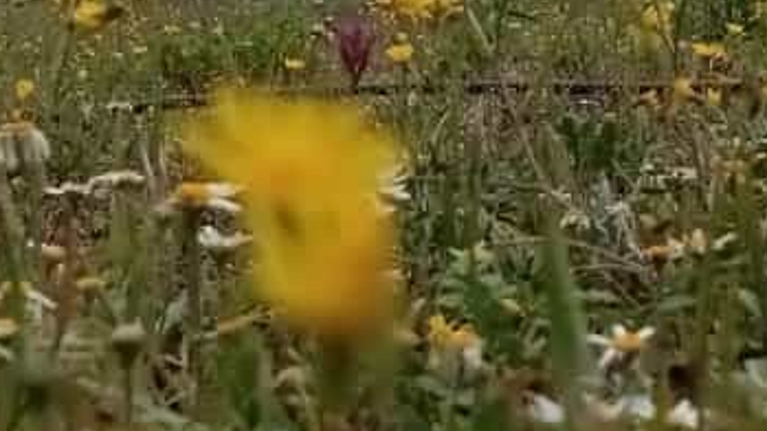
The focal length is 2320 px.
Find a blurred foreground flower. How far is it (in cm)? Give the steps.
Pixel: (308, 207)
Edges: (249, 93), (374, 335)
Size in pixels = sqrt((374 - 249)^2 + (335 - 93)^2) = 272 px
True size ≈ 2.8 cm
Depth = focal length * true size / size in pixels = 2320 * 2.8 / 272 = 23.9 cm
